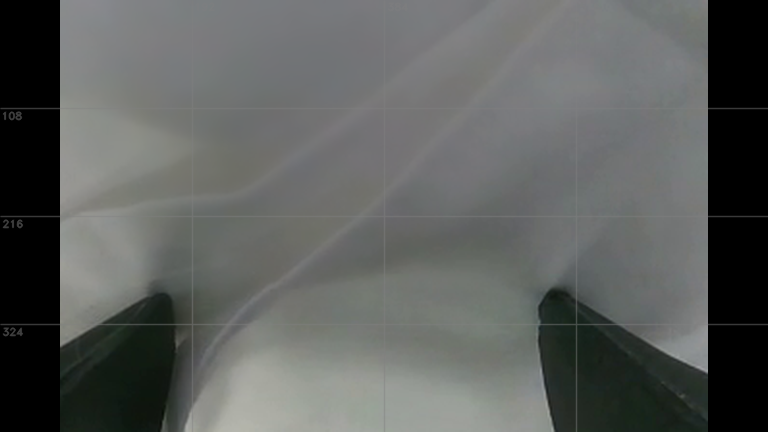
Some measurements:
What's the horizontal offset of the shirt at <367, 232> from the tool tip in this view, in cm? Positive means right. 0.2
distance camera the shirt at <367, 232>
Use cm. 13.8
